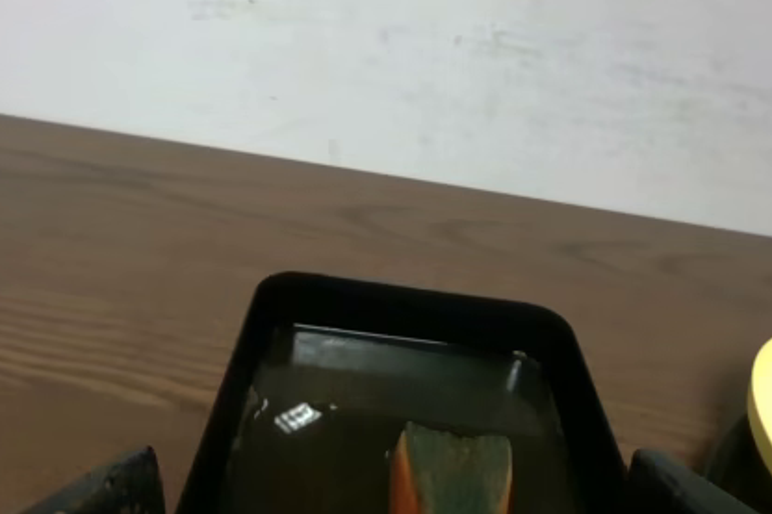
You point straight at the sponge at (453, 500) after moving 2.6 cm right and 12.7 cm down.
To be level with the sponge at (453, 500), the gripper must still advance 11.3 cm.
